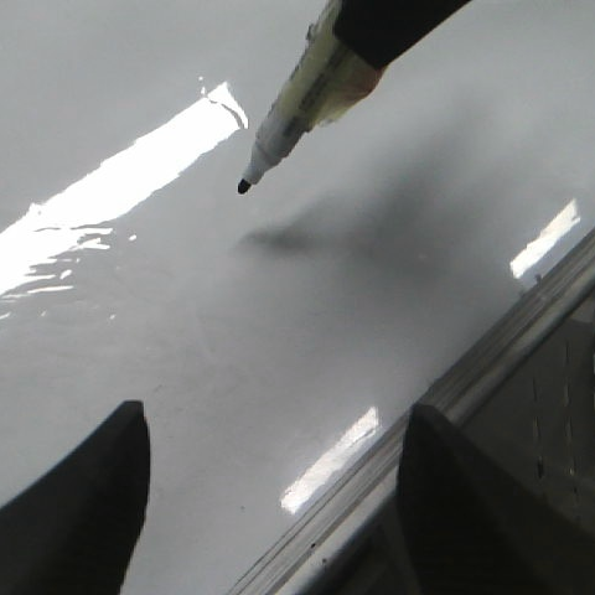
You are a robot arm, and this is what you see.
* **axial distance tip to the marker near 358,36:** 107 mm.
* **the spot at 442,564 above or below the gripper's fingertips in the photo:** Below.
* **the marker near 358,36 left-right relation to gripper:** Right.
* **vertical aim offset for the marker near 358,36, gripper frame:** Up 74 mm.
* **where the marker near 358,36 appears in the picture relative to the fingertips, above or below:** Above.
